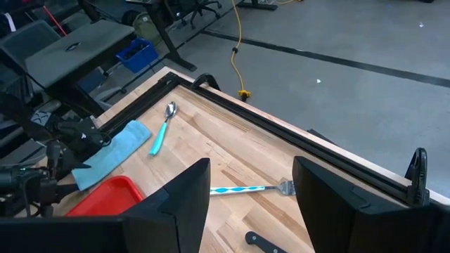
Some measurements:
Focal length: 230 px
Question: Should you shift left or right to be lined up with the black-handled knife? Use a full sentence.
Answer: To reach the black-handled knife, the hand has to go right.

Question: Relative to the gripper's current aim, how far over and up or down is the fork? Use a full sentence.
Answer: The horizontal and vertical correction to target the fork is 9.5 centimetres right and 20.0 centimetres down.

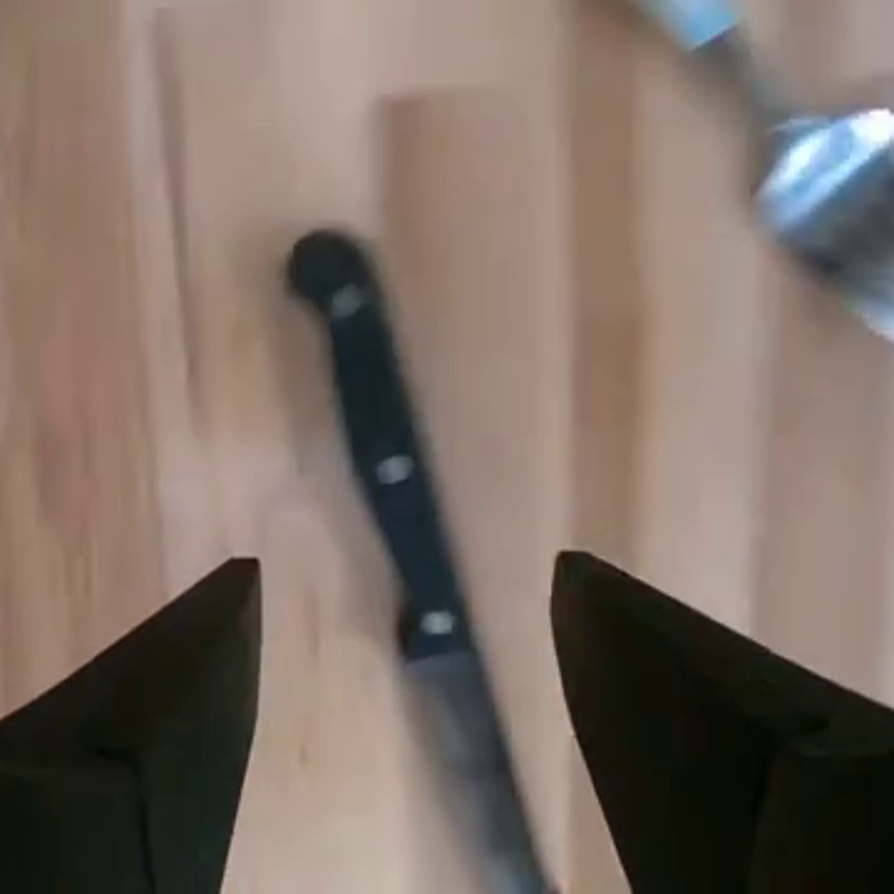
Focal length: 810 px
Question: Should you shift left or right to be lined up with the fork? Use a full sentence.
Answer: To reach the fork, the hand has to go right.

Question: Relative to the gripper's current aim, how far over and up or down is the knife? Use a full sentence.
Answer: The horizontal and vertical correction to target the knife is 1.0 centimetres left and 2.8 centimetres up.

